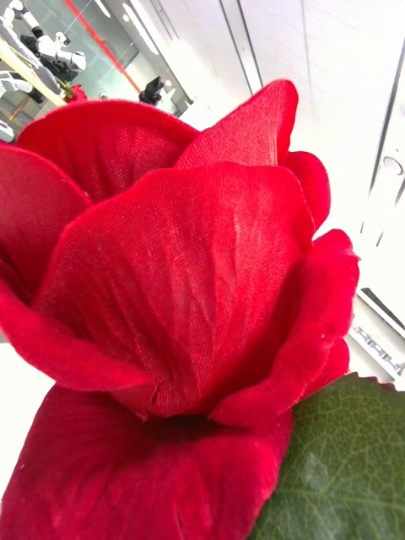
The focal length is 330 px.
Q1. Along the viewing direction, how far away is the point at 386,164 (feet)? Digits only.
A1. 11

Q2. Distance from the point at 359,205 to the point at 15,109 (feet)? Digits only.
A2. 16

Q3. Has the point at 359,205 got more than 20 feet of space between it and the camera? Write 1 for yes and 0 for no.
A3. 0

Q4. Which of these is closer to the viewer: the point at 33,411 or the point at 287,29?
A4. point at 33,411

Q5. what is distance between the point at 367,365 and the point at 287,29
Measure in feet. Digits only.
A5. 14

